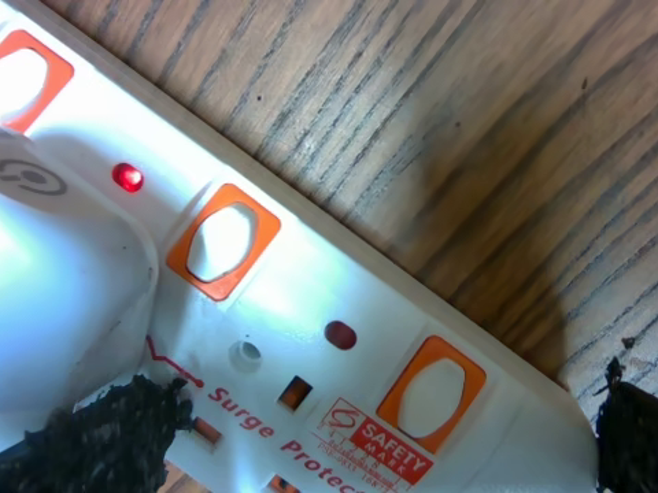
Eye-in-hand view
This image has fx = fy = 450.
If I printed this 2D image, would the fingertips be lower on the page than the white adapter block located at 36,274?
Yes.
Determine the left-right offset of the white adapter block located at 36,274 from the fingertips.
It comes to 0.051 meters left.
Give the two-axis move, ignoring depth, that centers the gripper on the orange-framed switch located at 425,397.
0.008 meters right and 0.002 meters up.
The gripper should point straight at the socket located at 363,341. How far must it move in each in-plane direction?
I'd say 0.005 meters left and 0.013 meters up.
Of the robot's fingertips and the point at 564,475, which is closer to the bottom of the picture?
The point at 564,475 is nearer the bottom of the picture than the robot's fingertips.
